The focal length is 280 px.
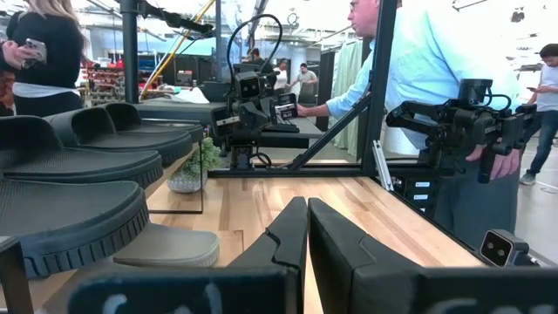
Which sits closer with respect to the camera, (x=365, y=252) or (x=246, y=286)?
(x=246, y=286)

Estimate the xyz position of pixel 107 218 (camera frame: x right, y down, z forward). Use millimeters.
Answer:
(-101, 34, 162)

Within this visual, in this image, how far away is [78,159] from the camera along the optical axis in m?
0.269

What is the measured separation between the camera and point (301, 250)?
0.214ft

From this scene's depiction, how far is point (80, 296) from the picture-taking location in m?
0.036

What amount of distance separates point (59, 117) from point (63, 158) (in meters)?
0.079

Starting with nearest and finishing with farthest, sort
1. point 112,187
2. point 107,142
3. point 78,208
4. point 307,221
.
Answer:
point 307,221 → point 78,208 → point 112,187 → point 107,142

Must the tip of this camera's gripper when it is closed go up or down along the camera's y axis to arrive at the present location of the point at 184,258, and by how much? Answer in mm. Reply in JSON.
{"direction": "down", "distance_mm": 87}

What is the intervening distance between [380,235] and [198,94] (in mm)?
1115

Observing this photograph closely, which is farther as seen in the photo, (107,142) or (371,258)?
(107,142)

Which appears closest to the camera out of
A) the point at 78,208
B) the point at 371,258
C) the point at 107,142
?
the point at 371,258

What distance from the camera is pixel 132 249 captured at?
0.314m

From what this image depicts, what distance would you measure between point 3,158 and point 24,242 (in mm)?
172

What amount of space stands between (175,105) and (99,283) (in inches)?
47.62

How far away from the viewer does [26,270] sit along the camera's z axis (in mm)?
138

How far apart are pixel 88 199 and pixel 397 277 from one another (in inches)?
7.85

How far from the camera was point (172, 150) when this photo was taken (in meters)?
0.336

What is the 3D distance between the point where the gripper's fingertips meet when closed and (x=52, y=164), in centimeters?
26.0

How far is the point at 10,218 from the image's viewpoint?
0.514ft

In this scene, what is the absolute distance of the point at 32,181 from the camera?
202 mm

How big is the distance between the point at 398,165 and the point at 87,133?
25.03 inches

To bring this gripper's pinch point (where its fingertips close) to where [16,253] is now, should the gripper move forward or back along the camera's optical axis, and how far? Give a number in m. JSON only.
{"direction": "forward", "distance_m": 0.022}

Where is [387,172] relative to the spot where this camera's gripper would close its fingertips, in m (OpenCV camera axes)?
(0.225, 0.009, 0.515)

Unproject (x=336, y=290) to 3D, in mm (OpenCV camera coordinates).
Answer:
(13, 32, 69)

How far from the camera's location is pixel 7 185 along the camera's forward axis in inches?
7.62

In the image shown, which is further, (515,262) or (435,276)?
(515,262)

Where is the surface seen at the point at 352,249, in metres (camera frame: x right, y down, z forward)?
(0.016, 0.021, 0.065)
